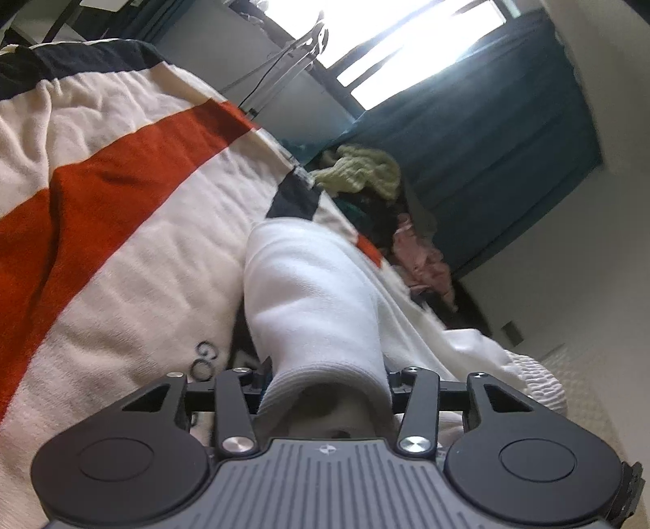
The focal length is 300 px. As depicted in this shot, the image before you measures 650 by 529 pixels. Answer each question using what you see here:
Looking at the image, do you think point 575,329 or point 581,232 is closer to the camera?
point 575,329

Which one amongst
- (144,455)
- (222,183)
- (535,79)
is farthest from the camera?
(535,79)

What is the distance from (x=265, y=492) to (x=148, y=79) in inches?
22.01

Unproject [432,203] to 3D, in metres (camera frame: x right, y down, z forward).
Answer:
(0.681, -0.512, 1.860)

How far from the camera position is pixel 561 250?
5.554ft

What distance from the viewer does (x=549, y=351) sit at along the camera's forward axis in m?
1.372

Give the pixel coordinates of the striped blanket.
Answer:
[122, 195]

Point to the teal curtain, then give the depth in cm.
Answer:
(488, 155), 166.1 cm

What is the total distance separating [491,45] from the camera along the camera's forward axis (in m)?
1.201

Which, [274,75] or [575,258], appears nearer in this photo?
[274,75]

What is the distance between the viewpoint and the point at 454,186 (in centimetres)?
179.3

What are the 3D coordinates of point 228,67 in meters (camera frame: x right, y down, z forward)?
(-0.535, -1.159, 1.283)

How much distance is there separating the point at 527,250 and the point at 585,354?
3.104ft

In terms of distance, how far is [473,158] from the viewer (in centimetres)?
167.6

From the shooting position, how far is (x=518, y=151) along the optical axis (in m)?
1.638

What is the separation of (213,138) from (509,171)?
2.008 meters

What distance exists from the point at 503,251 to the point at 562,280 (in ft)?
1.925

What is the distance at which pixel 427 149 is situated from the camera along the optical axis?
1627 millimetres

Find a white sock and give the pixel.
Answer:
(313, 301)

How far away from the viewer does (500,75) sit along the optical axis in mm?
1317
